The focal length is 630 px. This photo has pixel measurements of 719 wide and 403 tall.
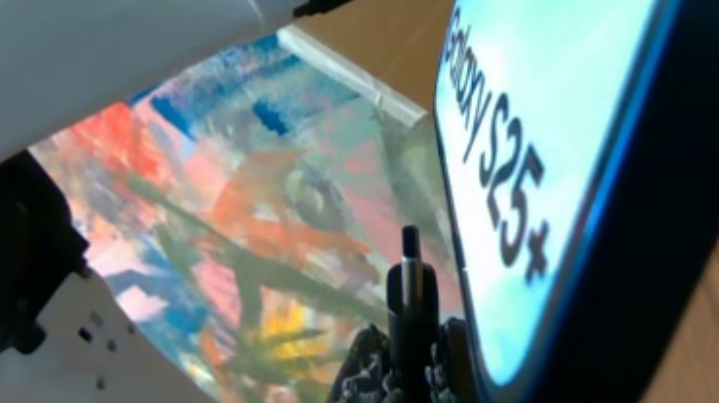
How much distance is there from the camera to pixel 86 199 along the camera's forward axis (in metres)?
1.152

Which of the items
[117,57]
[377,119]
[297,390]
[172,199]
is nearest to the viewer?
[117,57]

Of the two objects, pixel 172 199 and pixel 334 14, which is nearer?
pixel 334 14

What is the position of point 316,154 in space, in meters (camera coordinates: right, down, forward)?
(-0.063, -0.072, 0.958)

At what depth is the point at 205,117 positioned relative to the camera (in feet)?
3.137

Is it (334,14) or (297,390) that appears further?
(297,390)

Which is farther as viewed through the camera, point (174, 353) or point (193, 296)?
point (174, 353)

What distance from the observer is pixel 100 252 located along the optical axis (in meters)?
1.249

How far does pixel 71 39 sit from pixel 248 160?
0.801 meters

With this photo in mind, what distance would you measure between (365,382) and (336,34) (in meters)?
0.761

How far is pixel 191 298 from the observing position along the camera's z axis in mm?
1289

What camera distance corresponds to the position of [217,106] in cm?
93.6

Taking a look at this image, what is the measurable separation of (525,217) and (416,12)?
749 mm

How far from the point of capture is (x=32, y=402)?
28.8 centimetres

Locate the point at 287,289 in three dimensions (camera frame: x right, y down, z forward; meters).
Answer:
(-0.130, 0.158, 1.194)

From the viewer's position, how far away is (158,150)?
1027 mm

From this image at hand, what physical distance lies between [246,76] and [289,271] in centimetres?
40.4

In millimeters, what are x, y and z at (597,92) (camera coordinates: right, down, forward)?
(14, -6, 35)

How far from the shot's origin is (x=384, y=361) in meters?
0.083

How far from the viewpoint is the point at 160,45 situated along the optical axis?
0.199 meters

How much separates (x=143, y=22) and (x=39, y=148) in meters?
1.007

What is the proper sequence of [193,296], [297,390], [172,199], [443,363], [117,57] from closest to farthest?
[443,363]
[117,57]
[172,199]
[193,296]
[297,390]
